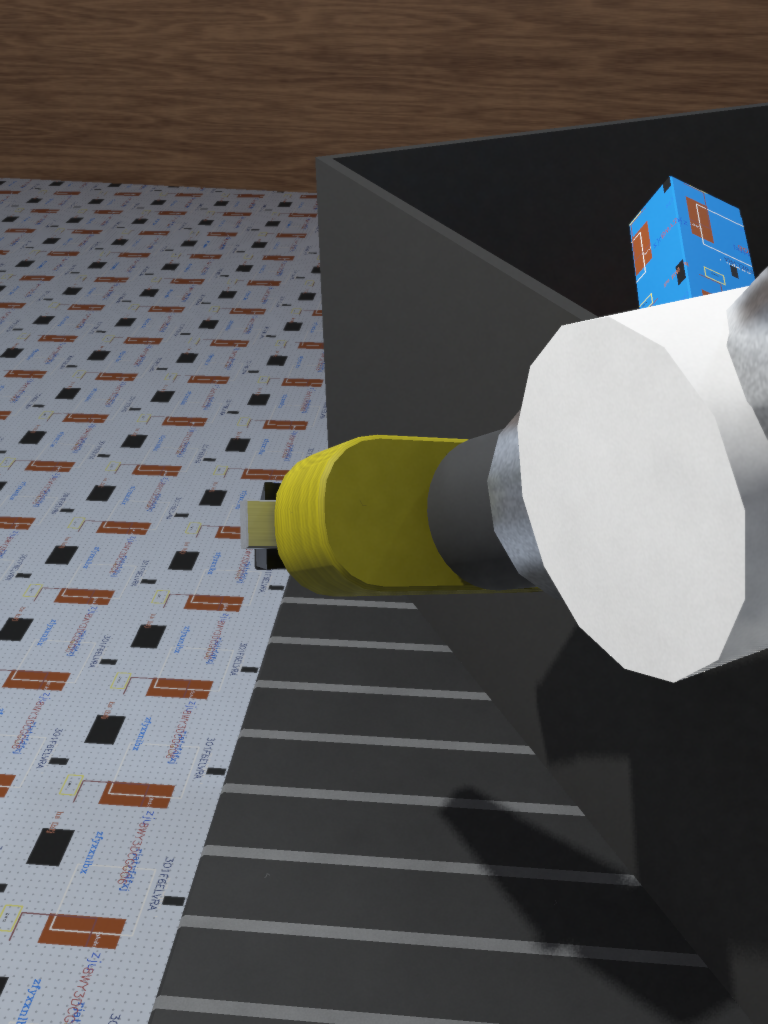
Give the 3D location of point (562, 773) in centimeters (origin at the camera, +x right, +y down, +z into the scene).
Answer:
(8.1, 11.8, 52.1)

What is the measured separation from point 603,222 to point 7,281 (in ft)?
8.49

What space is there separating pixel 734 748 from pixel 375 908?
0.540 feet

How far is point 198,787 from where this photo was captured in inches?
55.62

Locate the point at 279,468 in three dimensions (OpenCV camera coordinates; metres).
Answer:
(-0.191, -0.080, 2.115)

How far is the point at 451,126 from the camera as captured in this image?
11.511 ft

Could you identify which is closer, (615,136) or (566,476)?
(566,476)

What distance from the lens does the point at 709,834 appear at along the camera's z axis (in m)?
0.42

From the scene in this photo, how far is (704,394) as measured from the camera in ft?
0.68

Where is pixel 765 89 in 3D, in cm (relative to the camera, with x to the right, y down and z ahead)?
(107.7, -119.2, 326.2)

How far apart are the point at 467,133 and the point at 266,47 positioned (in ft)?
2.18

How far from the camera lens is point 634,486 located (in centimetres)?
23.2

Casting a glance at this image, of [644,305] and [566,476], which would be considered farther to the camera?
[644,305]

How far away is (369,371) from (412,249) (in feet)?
0.33

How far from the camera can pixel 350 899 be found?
1.550 feet

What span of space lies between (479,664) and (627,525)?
1.156ft

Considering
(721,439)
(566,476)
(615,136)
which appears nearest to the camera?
(721,439)

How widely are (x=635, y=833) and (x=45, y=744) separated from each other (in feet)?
3.80

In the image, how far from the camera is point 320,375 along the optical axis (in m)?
2.47

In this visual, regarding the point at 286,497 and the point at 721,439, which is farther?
the point at 286,497

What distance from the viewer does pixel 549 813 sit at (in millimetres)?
512

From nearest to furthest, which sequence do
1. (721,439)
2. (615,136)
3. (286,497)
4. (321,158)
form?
(721,439) < (286,497) < (321,158) < (615,136)

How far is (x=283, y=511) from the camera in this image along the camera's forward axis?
0.35 metres
